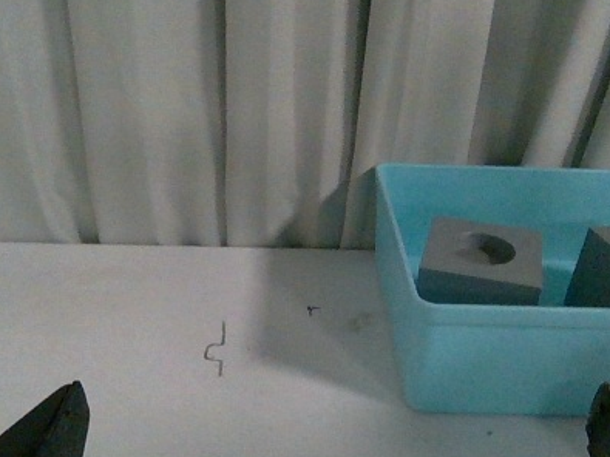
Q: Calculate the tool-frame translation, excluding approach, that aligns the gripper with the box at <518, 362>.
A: 161mm to the right, 201mm down
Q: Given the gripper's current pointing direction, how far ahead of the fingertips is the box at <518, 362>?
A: roughly 252mm
